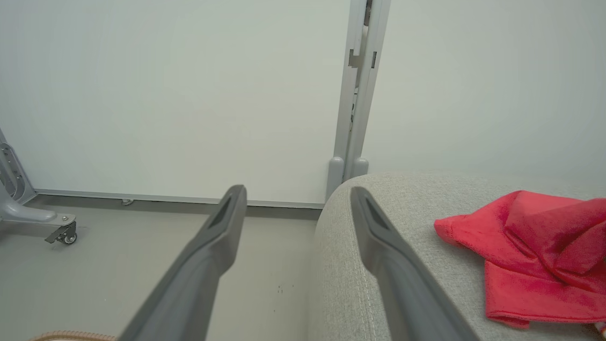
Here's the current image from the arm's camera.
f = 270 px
What distance separates the point at 351,151 from the point at 225,30 (millimeters)? About 418 millimetres
Can you tell how far the point at 494,283 is from the camera (millimeters)? About 218 millimetres
Tell me if the point at 489,290 is farther away than the point at 260,195. (yes/no) No
what depth is the point at 225,30 at
(Unit: millimeters) About 569 millimetres
Find the depth of the point at 351,151. (Unit: millimeters) About 706 millimetres
How far back from the lens is the point at 68,115 (millimeters)? About 651 millimetres
How far is the point at 68,115 away from the point at 190,67 (millimeters)? About 376 millimetres
What's the depth to the point at 190,67 (millimeters)? About 603 millimetres
